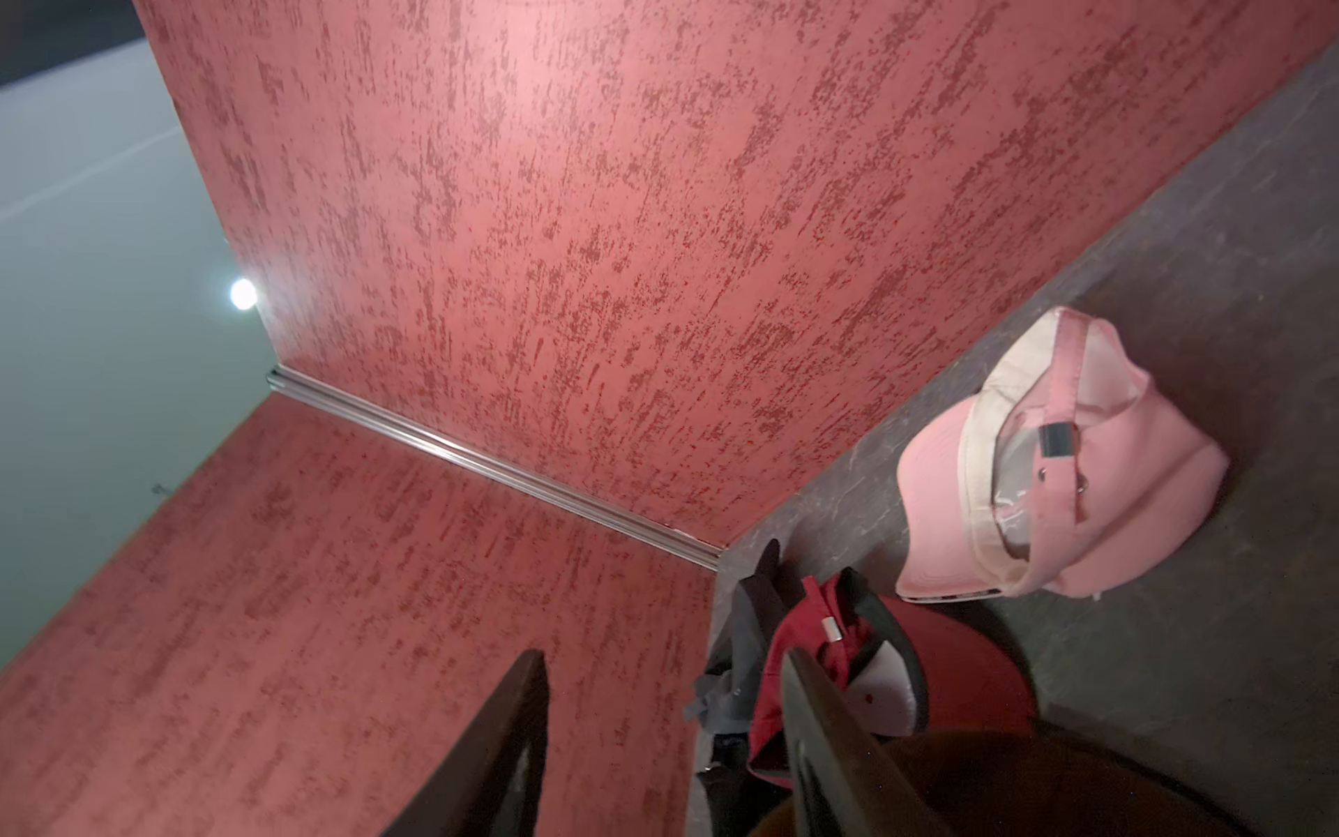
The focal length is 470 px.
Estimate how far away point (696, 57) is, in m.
0.396
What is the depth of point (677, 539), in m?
1.021
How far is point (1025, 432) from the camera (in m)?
0.410
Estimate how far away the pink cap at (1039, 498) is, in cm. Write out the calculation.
True span ≈ 20.6 cm
Endpoints: (932, 600), (1155, 388)
Span in pixels = sqrt((1155 - 932)^2 + (600 - 388)^2) = 308 px
Distance = focal length * true span / span in pixels = 470 * 20.6 / 308 = 31.4 cm
